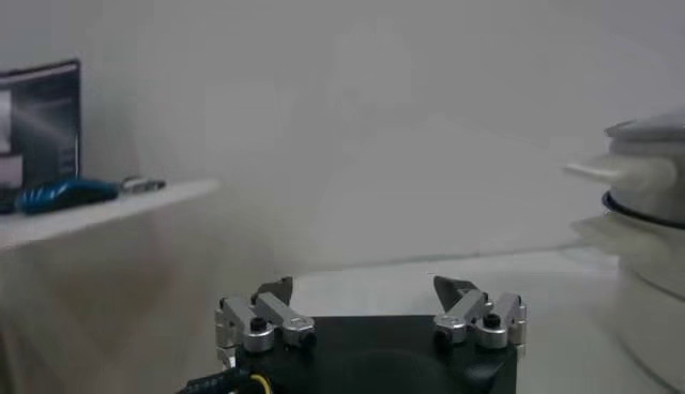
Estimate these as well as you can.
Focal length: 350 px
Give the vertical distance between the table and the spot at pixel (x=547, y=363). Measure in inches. Approx. 0.0 inches
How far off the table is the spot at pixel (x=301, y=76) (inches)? Approx. 14.5 inches
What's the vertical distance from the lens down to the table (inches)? Approx. 9.7 inches
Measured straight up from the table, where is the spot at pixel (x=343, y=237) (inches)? Approx. 2.3 inches
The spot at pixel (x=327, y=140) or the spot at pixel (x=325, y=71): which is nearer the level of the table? The spot at pixel (x=327, y=140)
